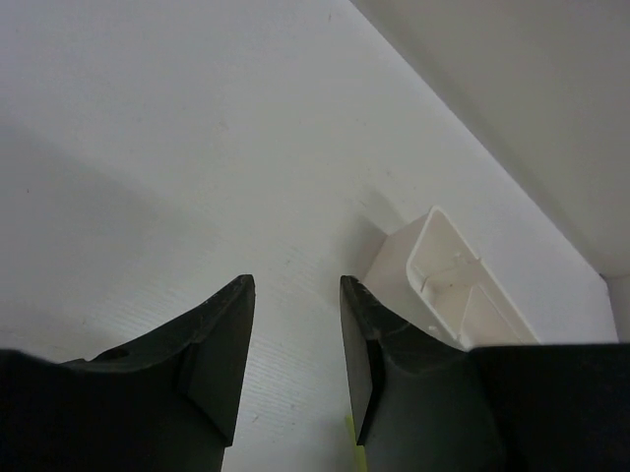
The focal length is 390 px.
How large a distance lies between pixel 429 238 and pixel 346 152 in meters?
0.115

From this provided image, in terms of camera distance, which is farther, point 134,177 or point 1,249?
point 134,177

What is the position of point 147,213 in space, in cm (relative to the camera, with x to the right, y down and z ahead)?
(-10.4, -1.7, 23.4)

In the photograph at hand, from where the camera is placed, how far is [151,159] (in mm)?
246

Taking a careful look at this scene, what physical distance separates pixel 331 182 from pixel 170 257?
0.546ft

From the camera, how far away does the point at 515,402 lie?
3.3 centimetres

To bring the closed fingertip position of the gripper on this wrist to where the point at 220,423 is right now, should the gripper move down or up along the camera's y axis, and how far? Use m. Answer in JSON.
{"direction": "down", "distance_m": 0.030}

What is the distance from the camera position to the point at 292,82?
359 mm

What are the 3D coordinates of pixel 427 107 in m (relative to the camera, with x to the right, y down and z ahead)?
(0.150, -0.183, 0.522)

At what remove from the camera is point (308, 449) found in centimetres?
25.4

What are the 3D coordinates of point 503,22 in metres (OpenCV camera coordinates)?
(0.235, -0.277, 0.480)

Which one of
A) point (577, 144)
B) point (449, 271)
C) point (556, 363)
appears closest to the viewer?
point (556, 363)

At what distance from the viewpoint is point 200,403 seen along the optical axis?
0.080m

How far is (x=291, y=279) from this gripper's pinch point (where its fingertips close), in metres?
0.140

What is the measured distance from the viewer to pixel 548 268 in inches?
24.58

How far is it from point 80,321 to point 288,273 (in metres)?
0.138

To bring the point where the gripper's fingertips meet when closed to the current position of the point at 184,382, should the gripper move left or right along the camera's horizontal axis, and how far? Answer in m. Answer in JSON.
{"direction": "left", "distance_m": 0.018}

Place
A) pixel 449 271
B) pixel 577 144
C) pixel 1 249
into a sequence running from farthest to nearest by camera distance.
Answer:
1. pixel 577 144
2. pixel 449 271
3. pixel 1 249

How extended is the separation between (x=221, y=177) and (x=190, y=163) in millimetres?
24

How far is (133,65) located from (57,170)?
9.6 cm

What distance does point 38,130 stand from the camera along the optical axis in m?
0.210

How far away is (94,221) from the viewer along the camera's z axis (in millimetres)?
214

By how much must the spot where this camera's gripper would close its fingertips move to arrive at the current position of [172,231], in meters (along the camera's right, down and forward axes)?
(-0.085, -0.023, 0.091)

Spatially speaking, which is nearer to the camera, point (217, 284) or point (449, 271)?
point (217, 284)

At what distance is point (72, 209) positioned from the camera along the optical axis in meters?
0.208

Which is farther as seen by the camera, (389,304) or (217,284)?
(389,304)
